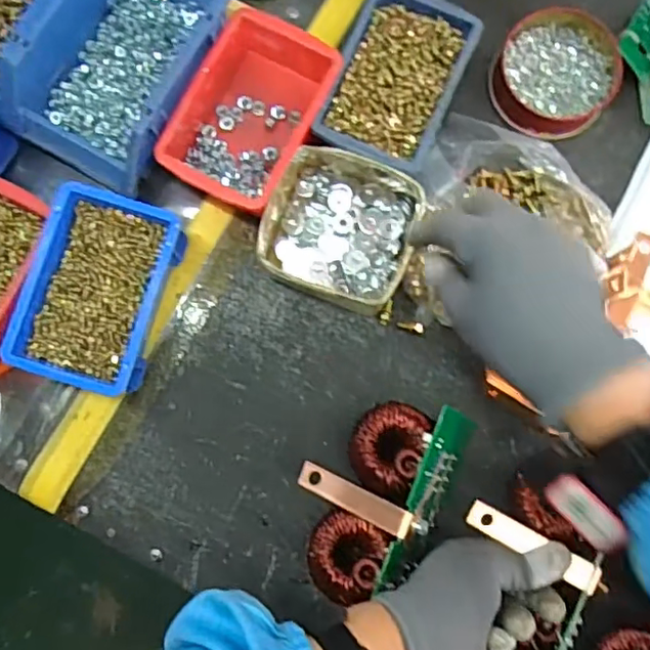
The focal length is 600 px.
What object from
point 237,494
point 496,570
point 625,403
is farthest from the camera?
point 237,494

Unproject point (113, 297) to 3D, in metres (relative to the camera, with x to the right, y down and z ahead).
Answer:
(-0.165, -0.022, 0.465)

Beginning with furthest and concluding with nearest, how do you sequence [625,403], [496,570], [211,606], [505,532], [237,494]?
1. [237,494]
2. [505,532]
3. [496,570]
4. [211,606]
5. [625,403]

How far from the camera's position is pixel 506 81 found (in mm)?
509

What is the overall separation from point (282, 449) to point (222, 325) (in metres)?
0.12

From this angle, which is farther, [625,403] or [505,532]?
[505,532]

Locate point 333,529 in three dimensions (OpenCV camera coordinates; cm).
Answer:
(0.6, 15.5, 45.8)

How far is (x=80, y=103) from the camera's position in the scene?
1.666ft

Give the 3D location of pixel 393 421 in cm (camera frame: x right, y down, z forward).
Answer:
(5.2, 7.3, 46.2)

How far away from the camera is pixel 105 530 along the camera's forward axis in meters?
0.47

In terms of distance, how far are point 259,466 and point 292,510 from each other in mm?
44

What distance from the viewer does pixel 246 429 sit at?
496 mm

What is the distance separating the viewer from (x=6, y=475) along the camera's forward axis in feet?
1.59

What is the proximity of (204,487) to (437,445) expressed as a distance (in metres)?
0.20

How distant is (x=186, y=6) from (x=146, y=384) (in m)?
0.32

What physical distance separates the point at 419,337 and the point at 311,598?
22.6 centimetres

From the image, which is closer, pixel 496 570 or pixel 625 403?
pixel 625 403

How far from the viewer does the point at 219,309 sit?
50.7 cm

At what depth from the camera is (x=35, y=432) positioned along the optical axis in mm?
484

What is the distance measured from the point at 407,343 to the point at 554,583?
0.20 meters

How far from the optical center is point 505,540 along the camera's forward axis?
440mm

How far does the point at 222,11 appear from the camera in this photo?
46.5 centimetres
